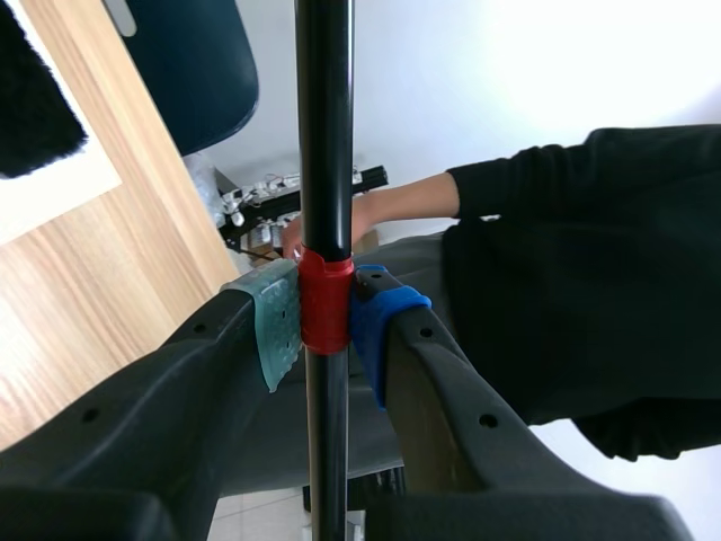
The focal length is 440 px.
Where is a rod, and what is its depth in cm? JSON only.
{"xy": [322, 170], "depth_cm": 10.6}
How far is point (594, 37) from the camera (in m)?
1.509
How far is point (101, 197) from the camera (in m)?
0.409
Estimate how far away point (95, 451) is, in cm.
5.6
